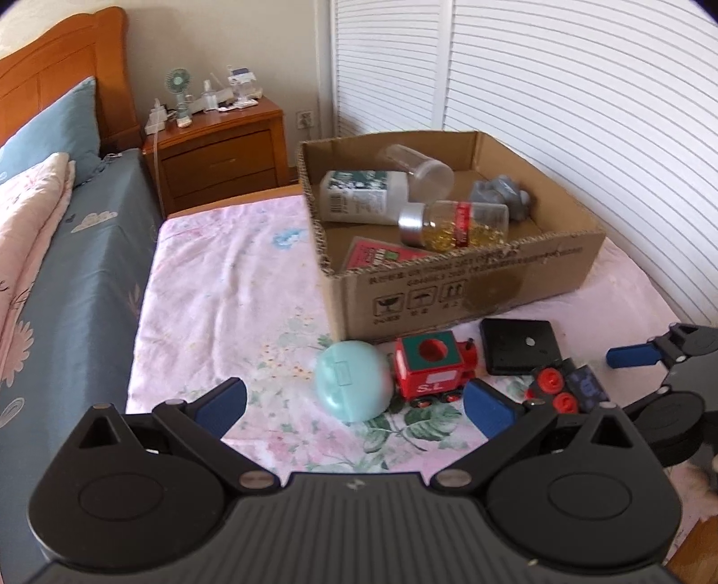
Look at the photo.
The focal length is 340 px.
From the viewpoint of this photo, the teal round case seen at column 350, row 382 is 20.6 centimeters away.
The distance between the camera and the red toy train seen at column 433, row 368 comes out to 18.3 centimeters.
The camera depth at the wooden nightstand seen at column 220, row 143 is 90.9 centimeters.
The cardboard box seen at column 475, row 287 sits 23.1 centimeters from the camera.
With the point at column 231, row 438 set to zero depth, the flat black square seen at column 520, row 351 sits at 3.3 centimeters.
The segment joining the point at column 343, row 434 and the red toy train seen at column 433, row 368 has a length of 7.3 centimeters.
